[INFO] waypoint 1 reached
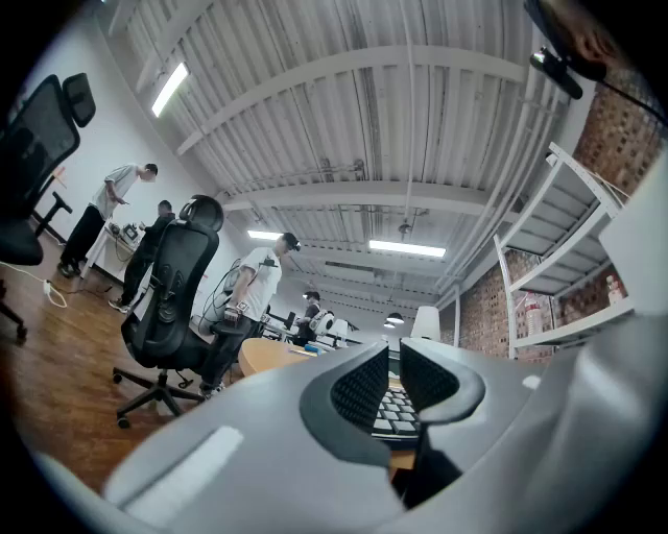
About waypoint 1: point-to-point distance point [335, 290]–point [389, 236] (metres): 3.0
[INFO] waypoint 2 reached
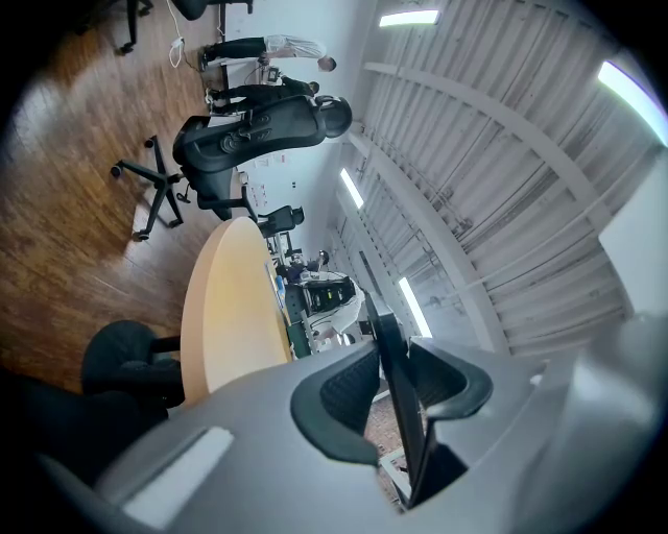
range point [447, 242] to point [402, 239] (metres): 1.2
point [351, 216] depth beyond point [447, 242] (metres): 2.5
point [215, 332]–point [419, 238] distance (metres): 3.0
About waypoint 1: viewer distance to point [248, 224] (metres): 4.1
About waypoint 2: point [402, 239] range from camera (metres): 3.0
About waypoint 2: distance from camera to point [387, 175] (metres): 2.5
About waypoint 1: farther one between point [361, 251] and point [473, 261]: point [361, 251]
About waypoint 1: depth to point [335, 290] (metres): 5.5
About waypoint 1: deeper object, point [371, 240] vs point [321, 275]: point [321, 275]
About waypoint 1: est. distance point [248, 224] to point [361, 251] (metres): 3.2
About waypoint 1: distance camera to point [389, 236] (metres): 3.1
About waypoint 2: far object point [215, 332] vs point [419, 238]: point [419, 238]
